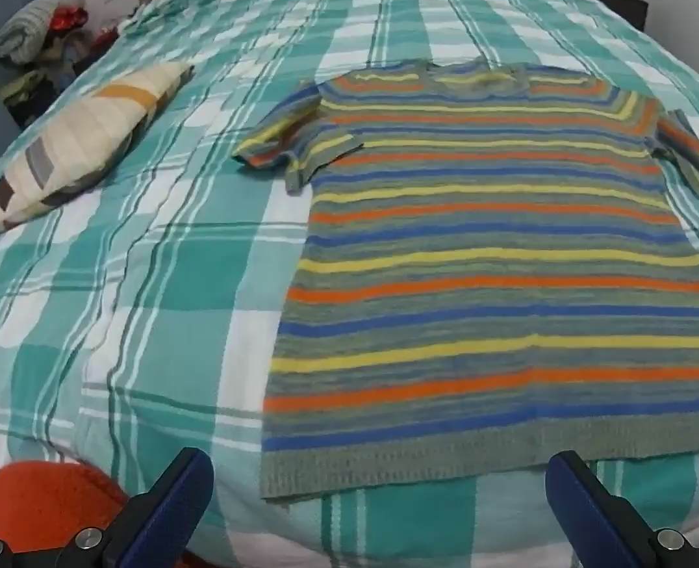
Tell me which of the spot at pixel (646, 223) and the spot at pixel (271, 548) sits nearer to the lens. The spot at pixel (271, 548)
The spot at pixel (660, 109) or the spot at pixel (216, 490), farther from camera? The spot at pixel (660, 109)
distance camera the spot at pixel (331, 52)
I need it in cm. Around 60.9 cm
How much is the distance from the spot at pixel (331, 52) to the spot at pixel (660, 109)? I need it in cm. Around 52.3 cm
For this image, determine the depth of the spot at pixel (422, 557). I need it in cm. Around 21.0 cm
